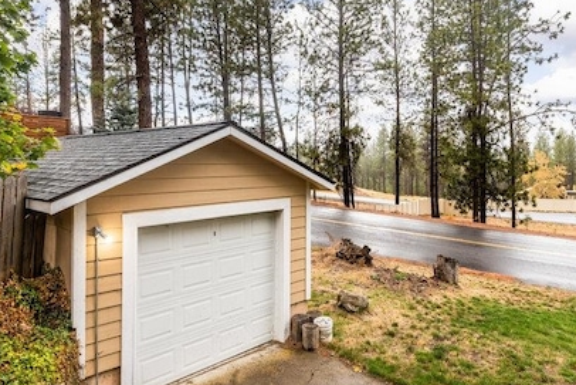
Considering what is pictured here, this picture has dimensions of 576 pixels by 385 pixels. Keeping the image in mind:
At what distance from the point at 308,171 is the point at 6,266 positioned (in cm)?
393

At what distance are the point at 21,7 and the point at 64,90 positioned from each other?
1055 cm

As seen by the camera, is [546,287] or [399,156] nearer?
[546,287]

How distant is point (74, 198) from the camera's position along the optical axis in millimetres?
4354

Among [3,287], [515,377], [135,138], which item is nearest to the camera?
[3,287]

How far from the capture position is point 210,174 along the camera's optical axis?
19.0ft

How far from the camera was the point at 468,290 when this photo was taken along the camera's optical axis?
9370 mm

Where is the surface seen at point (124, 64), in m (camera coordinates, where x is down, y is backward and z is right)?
(-4.94, -18.10, -6.33)

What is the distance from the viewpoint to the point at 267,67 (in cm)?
2645

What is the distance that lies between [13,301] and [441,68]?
872 inches

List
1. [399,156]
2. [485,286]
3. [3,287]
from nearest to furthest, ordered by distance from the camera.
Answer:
[3,287]
[485,286]
[399,156]

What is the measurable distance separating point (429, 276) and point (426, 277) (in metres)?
0.52

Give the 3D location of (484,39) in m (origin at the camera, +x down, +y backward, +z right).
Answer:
(-7.26, -20.39, 9.41)

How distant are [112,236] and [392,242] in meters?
11.9

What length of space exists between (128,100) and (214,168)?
15054 millimetres

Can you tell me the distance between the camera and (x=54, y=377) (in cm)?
392

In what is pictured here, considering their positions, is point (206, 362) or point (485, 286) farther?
point (485, 286)

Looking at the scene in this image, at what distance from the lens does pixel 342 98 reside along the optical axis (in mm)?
25050

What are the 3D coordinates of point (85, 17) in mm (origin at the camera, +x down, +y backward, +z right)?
(-4334, -11764, -5007)

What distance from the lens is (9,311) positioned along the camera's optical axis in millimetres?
4223

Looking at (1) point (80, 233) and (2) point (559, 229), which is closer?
(1) point (80, 233)

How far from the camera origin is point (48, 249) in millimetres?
4965

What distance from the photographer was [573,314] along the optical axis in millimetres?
7812
